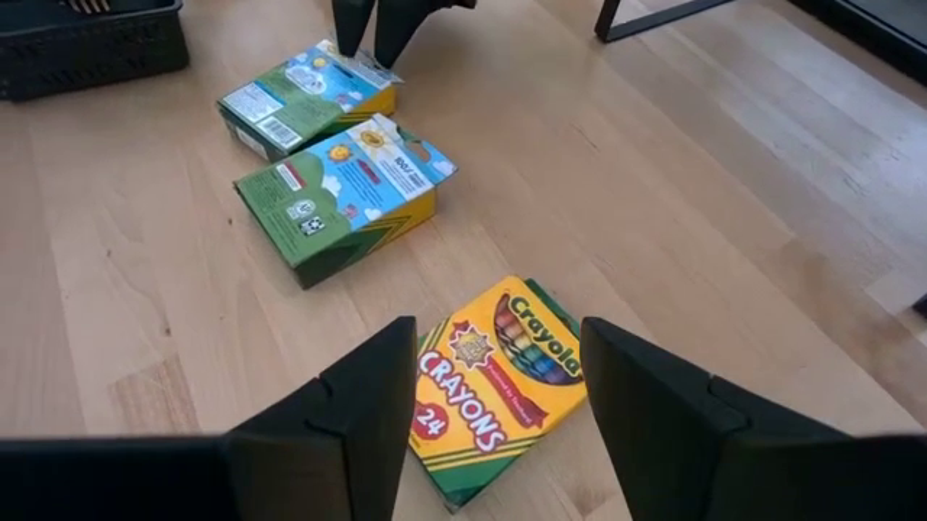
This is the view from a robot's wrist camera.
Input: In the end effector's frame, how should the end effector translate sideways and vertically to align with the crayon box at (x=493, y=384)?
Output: right 5 millimeters, down 81 millimeters
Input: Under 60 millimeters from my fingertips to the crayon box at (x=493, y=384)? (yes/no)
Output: no
